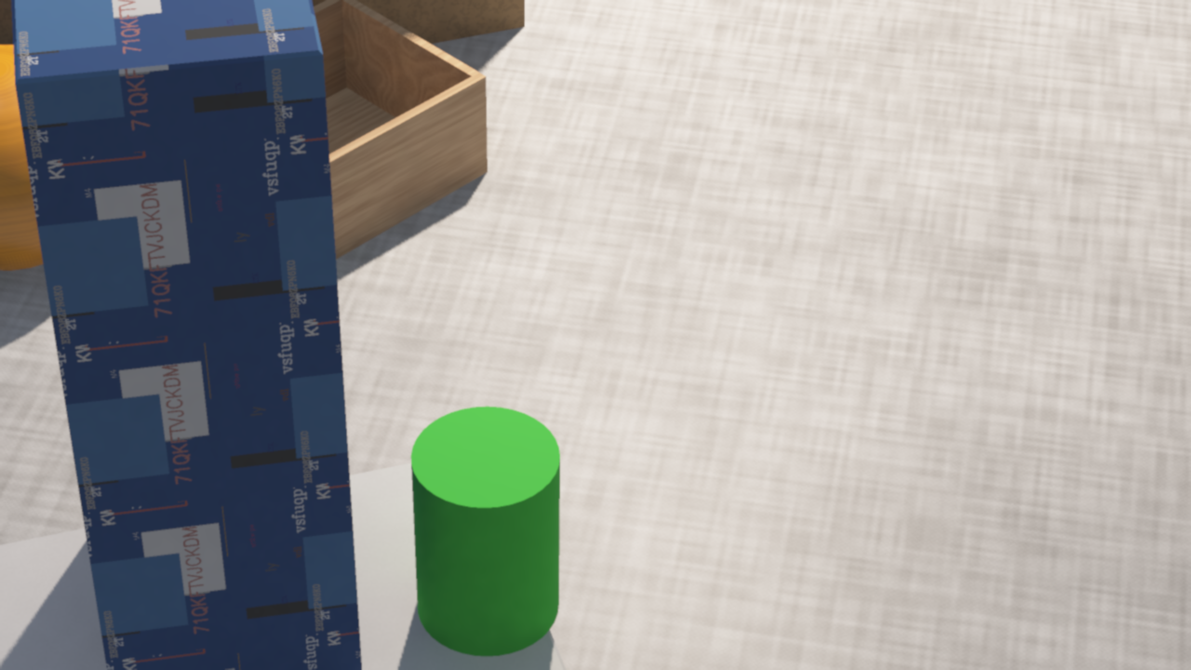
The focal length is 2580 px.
Prompt: Which is closer to where the photo was taken from, the spot at (439, 296) or the cylinder at (487, 529)?
Response: the cylinder at (487, 529)

Prompt: Camera distance of the spot at (88, 88), in inches?
Response: approx. 21.5 inches

Prompt: The spot at (205, 636) is how far from the cylinder at (487, 529), in inches?
Response: approx. 3.0 inches

Prompt: How far away from the viewer does the spot at (205, 636) sit, in inches?
Response: approx. 25.8 inches

Prompt: I'd like the distance from the camera to the spot at (814, 578). Give it in inches.
Response: approx. 33.0 inches

Prompt: the depth at the spot at (1167, 79), in inches?
Response: approx. 41.8 inches

Prompt: How far from the camera would you say the spot at (240, 516) is, in inches?
Response: approx. 24.9 inches

